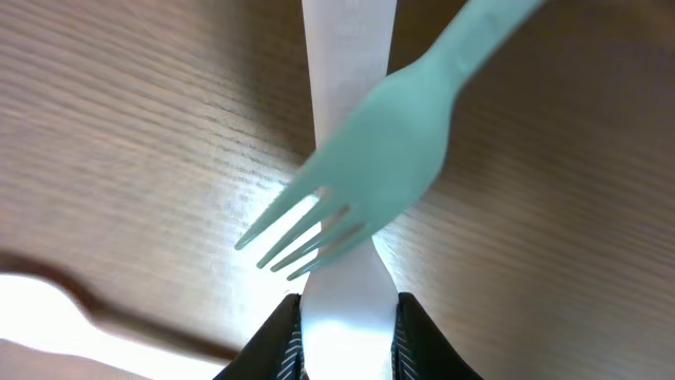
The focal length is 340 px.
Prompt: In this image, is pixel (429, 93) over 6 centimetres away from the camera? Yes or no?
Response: Yes.

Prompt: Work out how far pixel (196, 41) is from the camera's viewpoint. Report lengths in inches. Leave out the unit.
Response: 4.2

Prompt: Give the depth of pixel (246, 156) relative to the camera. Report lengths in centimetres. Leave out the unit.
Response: 12.1

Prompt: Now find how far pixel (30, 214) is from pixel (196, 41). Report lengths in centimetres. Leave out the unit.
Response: 9.6

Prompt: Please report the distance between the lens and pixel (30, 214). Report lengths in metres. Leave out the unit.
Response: 0.130

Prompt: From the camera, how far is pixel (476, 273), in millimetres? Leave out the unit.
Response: 140

